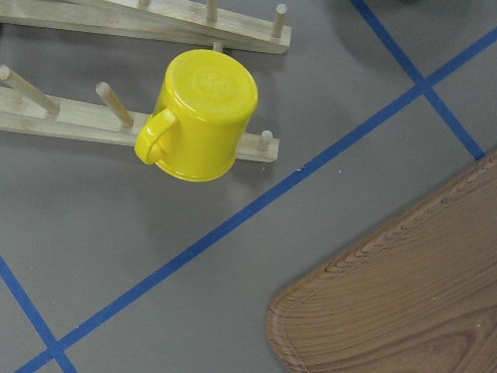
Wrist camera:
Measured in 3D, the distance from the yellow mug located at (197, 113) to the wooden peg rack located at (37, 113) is 0.133 m.
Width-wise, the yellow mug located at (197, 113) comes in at 0.065 m.
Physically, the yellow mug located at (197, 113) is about 0.095 m in length.
